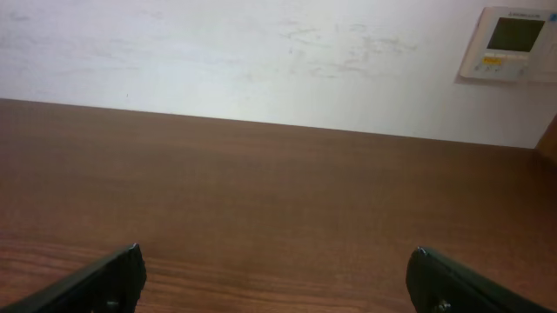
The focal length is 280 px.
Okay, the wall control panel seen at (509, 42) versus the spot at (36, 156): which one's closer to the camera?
The spot at (36, 156)
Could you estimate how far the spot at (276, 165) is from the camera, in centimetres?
Roughly 47.5 centimetres
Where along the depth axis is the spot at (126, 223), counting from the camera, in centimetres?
Roughly 33.5 centimetres
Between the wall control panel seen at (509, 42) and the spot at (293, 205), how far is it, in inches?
Roughly 19.8 inches
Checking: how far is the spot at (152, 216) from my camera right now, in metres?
Roughly 0.349 metres
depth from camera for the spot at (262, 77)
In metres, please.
Roughly 0.584 metres
